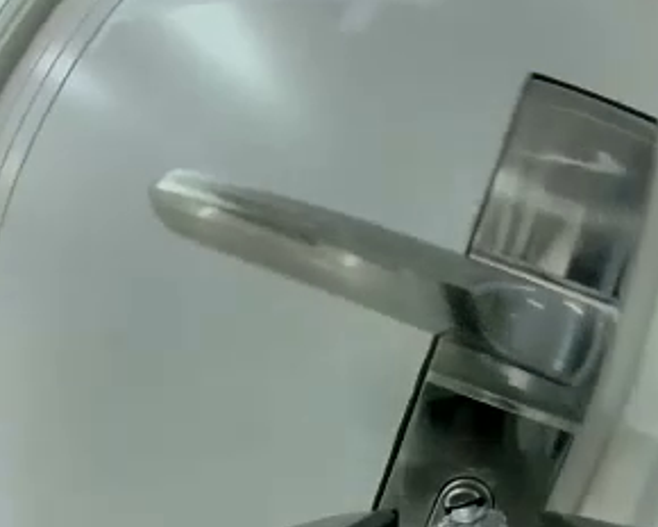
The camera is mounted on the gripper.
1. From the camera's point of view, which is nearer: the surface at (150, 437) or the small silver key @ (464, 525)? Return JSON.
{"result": "small silver key @ (464, 525)"}
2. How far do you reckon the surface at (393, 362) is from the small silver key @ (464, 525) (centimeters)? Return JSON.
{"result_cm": 7.3}
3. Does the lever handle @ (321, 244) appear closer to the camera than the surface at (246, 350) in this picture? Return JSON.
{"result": true}
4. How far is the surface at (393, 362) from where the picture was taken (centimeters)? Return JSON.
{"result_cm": 13.8}
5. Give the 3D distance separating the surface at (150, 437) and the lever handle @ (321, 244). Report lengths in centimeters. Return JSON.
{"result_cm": 17.0}
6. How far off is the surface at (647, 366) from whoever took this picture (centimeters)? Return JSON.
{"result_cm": 8.7}
